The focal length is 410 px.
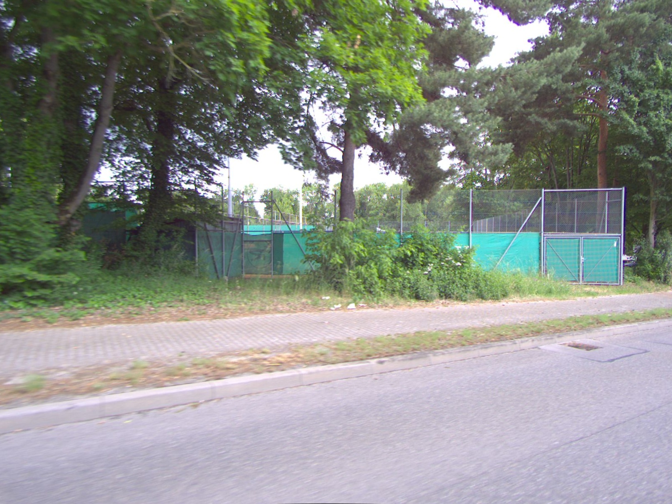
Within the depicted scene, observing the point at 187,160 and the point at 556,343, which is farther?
the point at 187,160

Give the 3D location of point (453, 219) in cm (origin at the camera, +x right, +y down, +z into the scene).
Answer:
(1580, -421, 5565)

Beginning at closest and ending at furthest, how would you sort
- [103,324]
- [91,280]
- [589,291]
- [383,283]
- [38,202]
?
[103,324] → [38,202] → [91,280] → [383,283] → [589,291]

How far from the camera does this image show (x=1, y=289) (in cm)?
733

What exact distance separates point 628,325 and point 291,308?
7.10 meters

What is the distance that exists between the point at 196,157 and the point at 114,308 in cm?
636

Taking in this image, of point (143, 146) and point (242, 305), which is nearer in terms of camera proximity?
point (242, 305)

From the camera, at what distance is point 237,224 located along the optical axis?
1987 cm

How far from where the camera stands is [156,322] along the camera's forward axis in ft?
22.4

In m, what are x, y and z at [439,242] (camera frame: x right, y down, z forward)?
(3.10, -0.27, 12.39)

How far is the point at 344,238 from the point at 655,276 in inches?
636

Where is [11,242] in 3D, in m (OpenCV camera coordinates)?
(-5.86, -0.17, 7.40)

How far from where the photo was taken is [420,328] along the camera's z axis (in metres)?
7.24

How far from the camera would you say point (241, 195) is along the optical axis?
65.2ft

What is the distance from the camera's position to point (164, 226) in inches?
611

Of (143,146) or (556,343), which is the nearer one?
(556,343)

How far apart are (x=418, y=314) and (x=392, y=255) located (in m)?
3.75

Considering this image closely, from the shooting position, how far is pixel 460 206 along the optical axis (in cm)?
6008

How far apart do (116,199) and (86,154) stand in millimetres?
3026

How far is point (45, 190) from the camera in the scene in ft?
25.8

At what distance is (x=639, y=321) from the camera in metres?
9.12

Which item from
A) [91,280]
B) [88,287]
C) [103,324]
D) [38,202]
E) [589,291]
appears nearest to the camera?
[103,324]

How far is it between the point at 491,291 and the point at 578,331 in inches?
159
